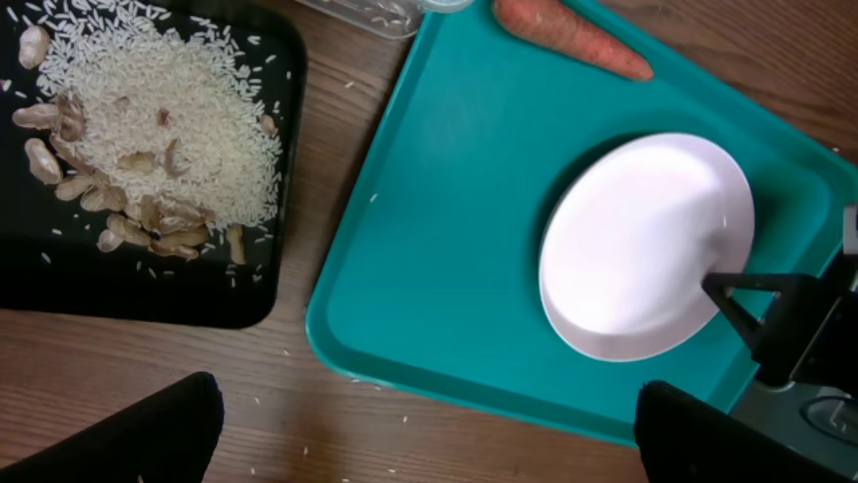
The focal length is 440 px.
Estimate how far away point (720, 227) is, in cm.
35.6
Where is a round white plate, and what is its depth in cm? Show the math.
Position in the image: (650, 226)
Edges: (580, 352), (708, 141)
Apparent size = sqrt((708 - 580)**2 + (352 - 141)**2) = 247 px
Actual size ~ 18.9 cm
Depth = focal length * actual size / apparent size = 440 * 18.9 / 247 = 33.7 cm
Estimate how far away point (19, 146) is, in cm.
24.7
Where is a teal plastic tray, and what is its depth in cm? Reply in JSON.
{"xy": [504, 116], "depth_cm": 29.8}
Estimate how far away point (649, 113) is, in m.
0.318
